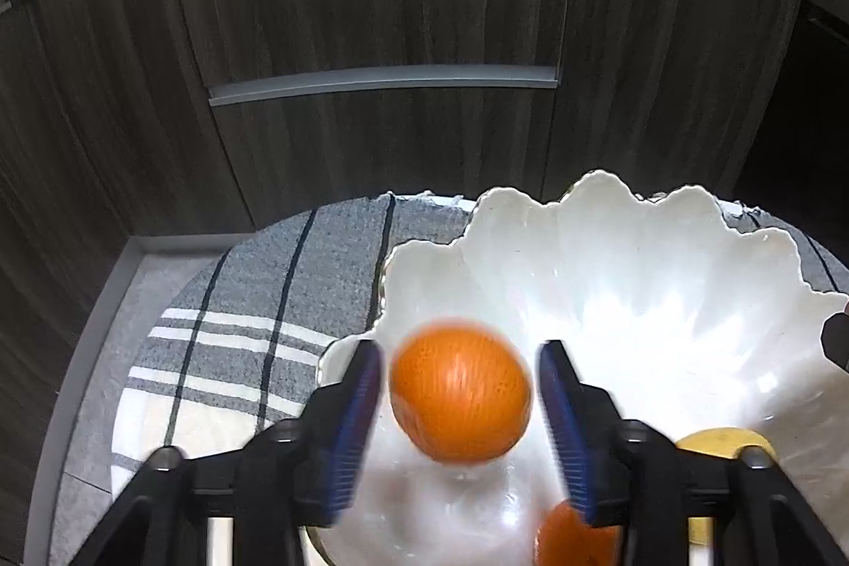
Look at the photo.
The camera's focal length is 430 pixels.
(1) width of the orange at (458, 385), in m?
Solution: 0.037 meters.
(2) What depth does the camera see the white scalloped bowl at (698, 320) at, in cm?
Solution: 22.7 centimeters.
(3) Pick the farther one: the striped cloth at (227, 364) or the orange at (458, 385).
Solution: The striped cloth.
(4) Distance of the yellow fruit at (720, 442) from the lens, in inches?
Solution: 5.5 inches.
